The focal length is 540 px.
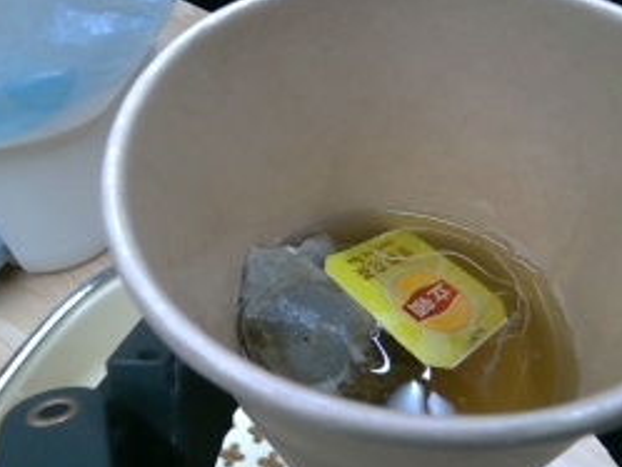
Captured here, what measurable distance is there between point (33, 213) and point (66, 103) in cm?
7.5

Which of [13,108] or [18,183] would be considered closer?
[13,108]

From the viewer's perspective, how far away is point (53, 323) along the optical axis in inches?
12.94

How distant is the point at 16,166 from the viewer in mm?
295

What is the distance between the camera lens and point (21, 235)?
1.087 feet

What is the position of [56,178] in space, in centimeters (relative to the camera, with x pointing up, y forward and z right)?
(3.0, 31.4, -14.0)

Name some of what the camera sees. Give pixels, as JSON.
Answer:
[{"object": "cup", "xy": [440, 206]}, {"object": "wet tea bag", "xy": [303, 318]}, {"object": "yellow tag", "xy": [418, 298]}]

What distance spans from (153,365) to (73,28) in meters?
0.241

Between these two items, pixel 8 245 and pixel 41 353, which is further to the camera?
pixel 8 245

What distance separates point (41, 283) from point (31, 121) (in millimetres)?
120

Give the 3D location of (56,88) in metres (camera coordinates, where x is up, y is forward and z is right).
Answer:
(0.070, 0.275, -0.122)

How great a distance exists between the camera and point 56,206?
32.5 centimetres

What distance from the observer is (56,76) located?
0.889 ft

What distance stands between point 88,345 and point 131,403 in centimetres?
26.8

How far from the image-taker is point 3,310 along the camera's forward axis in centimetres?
33.8

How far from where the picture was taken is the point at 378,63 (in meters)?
0.097

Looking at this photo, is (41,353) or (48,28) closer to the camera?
(48,28)

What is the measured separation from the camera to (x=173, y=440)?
72 mm
